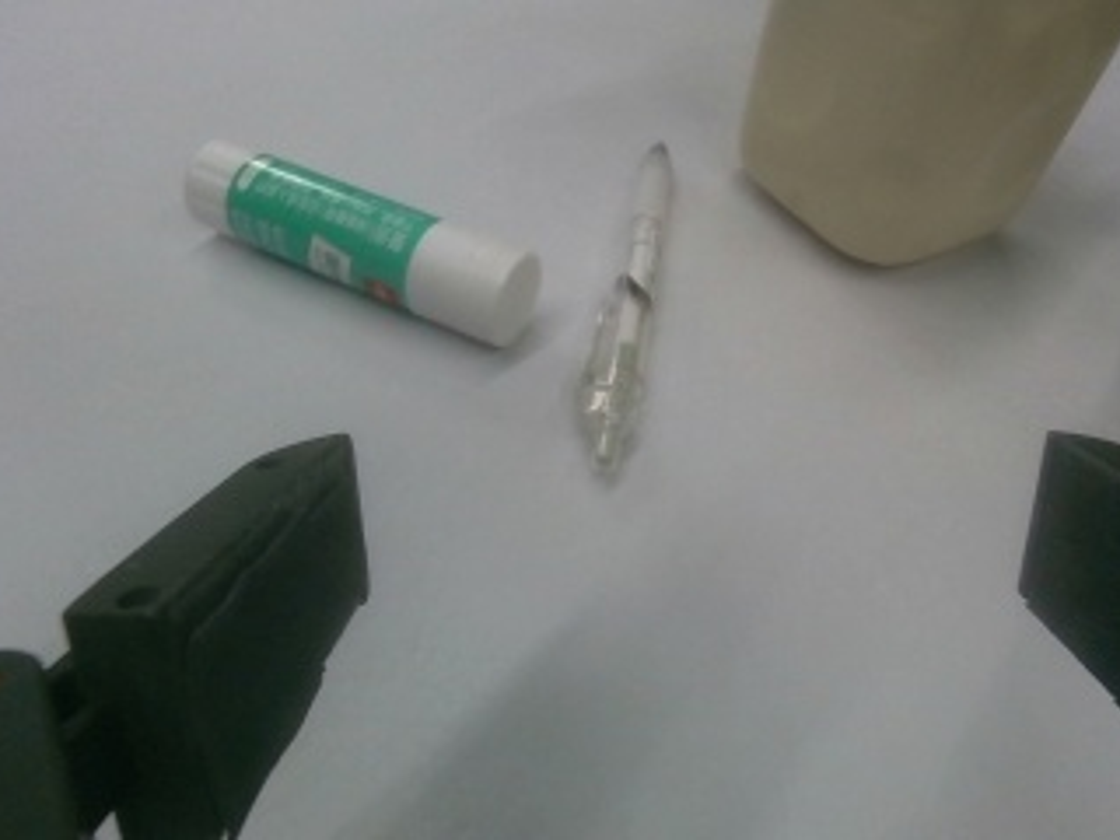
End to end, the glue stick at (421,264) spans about 9.9 cm.
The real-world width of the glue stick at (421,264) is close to 2.3 cm.
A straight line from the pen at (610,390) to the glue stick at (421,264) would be 5.6 cm long.
